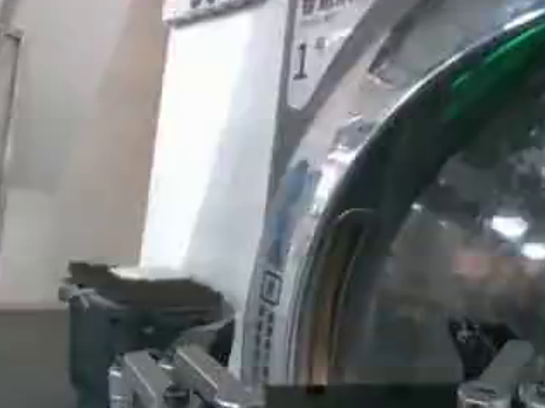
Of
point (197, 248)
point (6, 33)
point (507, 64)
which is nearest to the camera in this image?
point (507, 64)

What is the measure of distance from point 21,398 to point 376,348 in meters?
1.81

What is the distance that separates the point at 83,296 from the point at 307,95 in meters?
1.37

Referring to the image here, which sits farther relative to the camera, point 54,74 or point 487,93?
point 54,74

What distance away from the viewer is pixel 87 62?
1.61 metres

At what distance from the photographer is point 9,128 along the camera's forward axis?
1.47 m

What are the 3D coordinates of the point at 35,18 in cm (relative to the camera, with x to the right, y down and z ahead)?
(-57.7, -45.5, 143.9)

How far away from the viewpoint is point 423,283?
1.337 ft

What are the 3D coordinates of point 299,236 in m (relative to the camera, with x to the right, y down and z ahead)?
(0.020, 0.024, 0.417)

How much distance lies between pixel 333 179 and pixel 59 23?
1322 mm

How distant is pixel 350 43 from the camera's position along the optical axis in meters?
0.46

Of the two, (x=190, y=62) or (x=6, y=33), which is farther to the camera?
(x=190, y=62)

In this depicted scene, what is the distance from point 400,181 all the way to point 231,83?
1.59 meters

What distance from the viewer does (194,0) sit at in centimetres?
202.7

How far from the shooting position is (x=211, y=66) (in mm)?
2018

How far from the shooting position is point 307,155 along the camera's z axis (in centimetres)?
43.3

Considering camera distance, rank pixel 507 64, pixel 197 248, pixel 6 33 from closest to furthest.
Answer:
pixel 507 64 < pixel 6 33 < pixel 197 248

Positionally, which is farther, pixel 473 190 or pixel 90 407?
pixel 90 407

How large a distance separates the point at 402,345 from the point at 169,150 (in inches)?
71.99

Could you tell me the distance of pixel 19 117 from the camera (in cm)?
150.6

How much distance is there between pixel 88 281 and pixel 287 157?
4.518 feet

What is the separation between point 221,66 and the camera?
1978mm

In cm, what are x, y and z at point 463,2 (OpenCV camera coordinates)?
(11.9, -12.6, 34.7)
